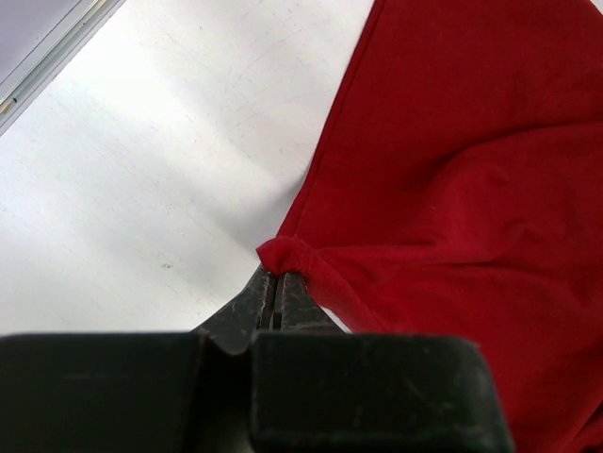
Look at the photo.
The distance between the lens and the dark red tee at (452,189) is 0.30 m.
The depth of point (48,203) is 0.28 m.
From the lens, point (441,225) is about 0.30 m away.
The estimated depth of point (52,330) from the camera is 0.29 m.
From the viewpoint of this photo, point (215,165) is 0.29 m away.
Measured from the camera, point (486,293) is 0.32 m away.
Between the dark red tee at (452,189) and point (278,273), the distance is 0.22 m.
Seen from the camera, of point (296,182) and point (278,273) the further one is point (296,182).
